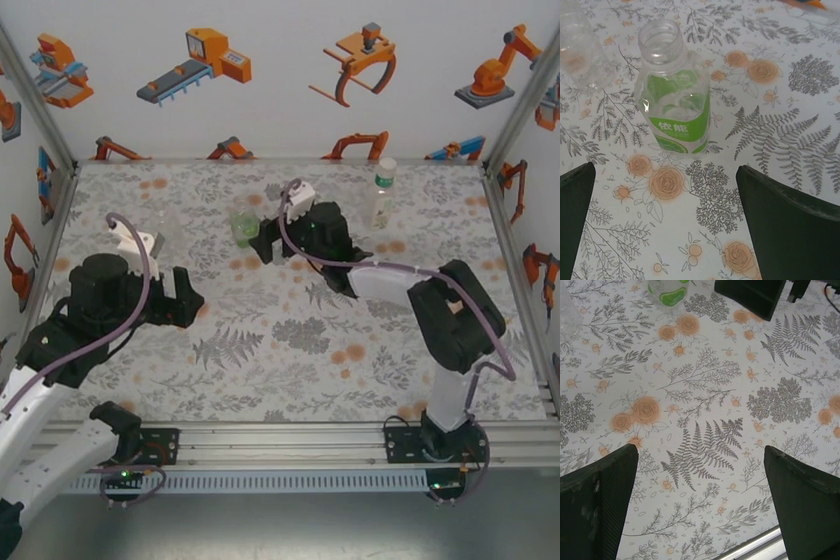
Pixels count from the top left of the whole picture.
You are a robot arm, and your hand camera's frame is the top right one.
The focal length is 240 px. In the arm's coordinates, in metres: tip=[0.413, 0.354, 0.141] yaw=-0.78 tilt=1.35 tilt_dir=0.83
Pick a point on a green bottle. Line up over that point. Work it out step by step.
Green bottle: pixel (674, 99)
Where the gripper would land: (688, 208)
Offset right in the picture ~ 0.005 m, ignoring height (the point only appears left of the landing spot because of the viewpoint)
Offset up in the picture ~ 0.064 m
Picture right, in the arm's axes = (cos(yaw), sin(yaw)) = (cos(-0.78), sin(-0.78)) = (0.711, -0.703)
Picture up, in the arm's axes = (-sin(yaw), cos(yaw)) = (0.703, 0.711)
Move = offset right * picture right + offset up * picture up = 0.005 * (0.711, -0.703) + 0.064 * (0.703, 0.711) = (0.049, 0.042) m
Target = tip + move = (0.413, 0.354) + (0.049, 0.042) = (0.462, 0.396) m
Length of the move = sqrt(0.049**2 + 0.042**2) = 0.065 m
Lined up before the move (within 0.02 m)? 0.065 >= 0.02, so no
